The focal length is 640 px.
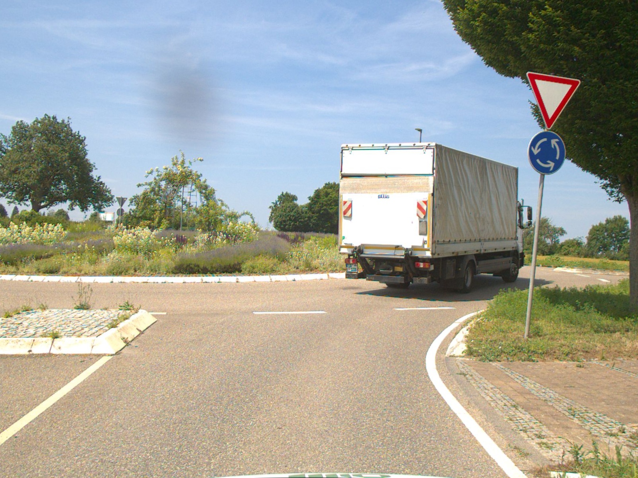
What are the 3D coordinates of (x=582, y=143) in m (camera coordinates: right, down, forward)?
(4.47, -1.55, 11.02)

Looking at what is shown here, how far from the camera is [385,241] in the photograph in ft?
50.4

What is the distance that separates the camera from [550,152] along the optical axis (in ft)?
30.5

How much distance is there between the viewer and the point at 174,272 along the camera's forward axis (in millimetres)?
19429

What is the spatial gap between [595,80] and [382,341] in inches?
231

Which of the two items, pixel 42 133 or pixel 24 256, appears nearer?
pixel 24 256

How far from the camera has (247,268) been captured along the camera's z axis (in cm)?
2009

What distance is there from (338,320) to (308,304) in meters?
2.55

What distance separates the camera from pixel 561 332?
31.8 ft

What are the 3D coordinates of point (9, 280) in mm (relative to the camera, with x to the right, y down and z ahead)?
(-9066, 1158, 18670)

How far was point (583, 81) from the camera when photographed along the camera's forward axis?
9398 mm

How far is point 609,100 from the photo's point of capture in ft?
32.8

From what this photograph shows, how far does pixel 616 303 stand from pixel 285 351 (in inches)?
311

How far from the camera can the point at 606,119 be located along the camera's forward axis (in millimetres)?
10276

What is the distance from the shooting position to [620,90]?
9.84 m

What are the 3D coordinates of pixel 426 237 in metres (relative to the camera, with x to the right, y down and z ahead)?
(2.51, -0.03, 15.01)

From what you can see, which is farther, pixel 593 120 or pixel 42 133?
pixel 42 133

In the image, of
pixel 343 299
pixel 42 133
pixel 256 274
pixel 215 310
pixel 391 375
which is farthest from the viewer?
pixel 42 133

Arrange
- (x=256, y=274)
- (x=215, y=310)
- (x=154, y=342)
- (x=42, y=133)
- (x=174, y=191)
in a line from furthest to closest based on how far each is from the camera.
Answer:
(x=42, y=133), (x=174, y=191), (x=256, y=274), (x=215, y=310), (x=154, y=342)

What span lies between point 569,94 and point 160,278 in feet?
41.3

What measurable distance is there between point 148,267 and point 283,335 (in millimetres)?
11054

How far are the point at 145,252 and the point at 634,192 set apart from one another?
1483cm

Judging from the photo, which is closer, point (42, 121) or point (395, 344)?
point (395, 344)
